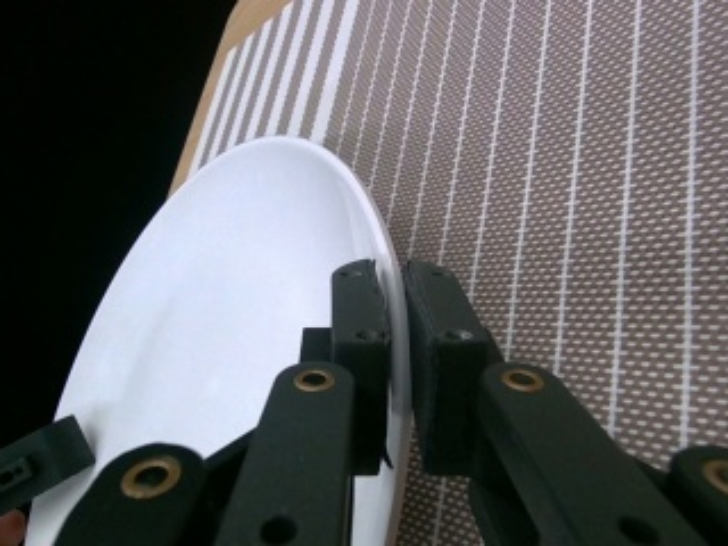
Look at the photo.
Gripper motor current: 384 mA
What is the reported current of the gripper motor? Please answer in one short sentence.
The reported gripper motor current is 384 mA.
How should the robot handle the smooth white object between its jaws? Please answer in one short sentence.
The robot should grip its rim firmly but gently and keep it steady to avoid dropping or chipping it.
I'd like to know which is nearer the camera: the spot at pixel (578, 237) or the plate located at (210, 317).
The spot at pixel (578, 237).
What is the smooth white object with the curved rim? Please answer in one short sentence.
The object is a plate.
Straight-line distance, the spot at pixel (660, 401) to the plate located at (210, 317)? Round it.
7 in.
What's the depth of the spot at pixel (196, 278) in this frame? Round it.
9 in.
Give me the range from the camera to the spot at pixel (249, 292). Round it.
8 in.
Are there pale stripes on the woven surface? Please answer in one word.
Yes.
